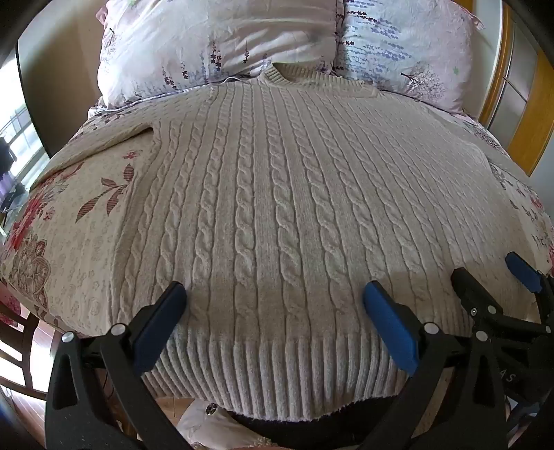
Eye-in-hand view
Operator: nearer the camera? point (100, 157) or point (202, 232)
Robot: point (202, 232)
Operator: For this image, is the camera closer to point (450, 292) or not, when compared with point (366, 87)? (yes/no)
Robot: yes
Operator: Tell me the distance from the viewpoint to point (400, 158).
Robot: 18.7 centimeters
Operator: What's the z-distance of point (296, 356) from the camera?
Robot: 9.1 centimeters
Operator: Give the depth of point (327, 203) relative to the camera.
Robot: 14.5 centimeters
Operator: Report the point-to-point distance between point (366, 87) and point (327, 203).
Robot: 35.1 centimeters
